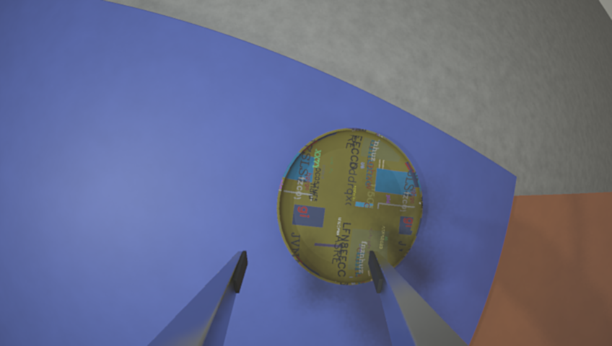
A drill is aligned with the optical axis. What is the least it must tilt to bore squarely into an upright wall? 76 degrees
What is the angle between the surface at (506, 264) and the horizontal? 90 degrees
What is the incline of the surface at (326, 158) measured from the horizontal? 0 degrees
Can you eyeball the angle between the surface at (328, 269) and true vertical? 63 degrees
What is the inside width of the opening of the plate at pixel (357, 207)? 0.17m
